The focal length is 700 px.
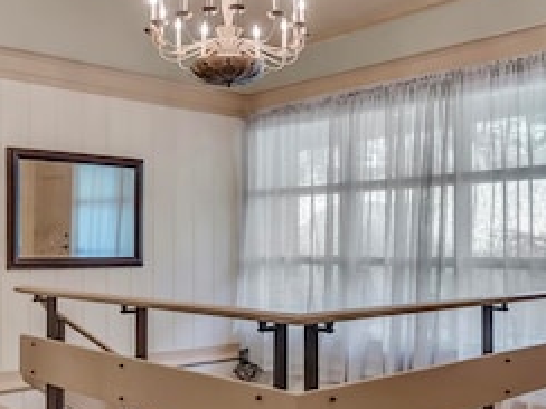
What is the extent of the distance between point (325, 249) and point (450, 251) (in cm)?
121

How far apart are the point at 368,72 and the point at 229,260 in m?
2.09

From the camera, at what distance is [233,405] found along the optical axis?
257 centimetres

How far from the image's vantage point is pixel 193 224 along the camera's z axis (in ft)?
20.2

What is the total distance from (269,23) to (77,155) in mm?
1900

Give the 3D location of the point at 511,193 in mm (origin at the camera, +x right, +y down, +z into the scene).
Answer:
(1543, -62, 4509)

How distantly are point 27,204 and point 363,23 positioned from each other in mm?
2938

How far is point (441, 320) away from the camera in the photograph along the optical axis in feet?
15.6

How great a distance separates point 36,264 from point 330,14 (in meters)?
2.97

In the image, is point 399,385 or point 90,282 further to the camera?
point 90,282

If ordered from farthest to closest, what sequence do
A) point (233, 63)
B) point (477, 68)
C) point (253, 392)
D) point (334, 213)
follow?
point (334, 213), point (477, 68), point (233, 63), point (253, 392)

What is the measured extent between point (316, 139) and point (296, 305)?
1402 millimetres

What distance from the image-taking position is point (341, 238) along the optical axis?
5.55 metres

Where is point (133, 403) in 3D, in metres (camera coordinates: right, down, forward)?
(-0.63, 0.90, 3.08)

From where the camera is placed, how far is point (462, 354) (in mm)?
4595

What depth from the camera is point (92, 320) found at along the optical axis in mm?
5433

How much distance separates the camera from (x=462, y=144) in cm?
480

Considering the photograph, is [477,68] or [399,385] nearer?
[399,385]

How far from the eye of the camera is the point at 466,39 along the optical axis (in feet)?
16.3

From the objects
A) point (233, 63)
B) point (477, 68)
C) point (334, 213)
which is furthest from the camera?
point (334, 213)

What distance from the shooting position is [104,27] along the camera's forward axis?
18.7ft

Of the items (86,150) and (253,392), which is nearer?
(253,392)

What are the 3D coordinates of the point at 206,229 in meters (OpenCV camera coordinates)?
(-0.59, 0.24, 6.26)
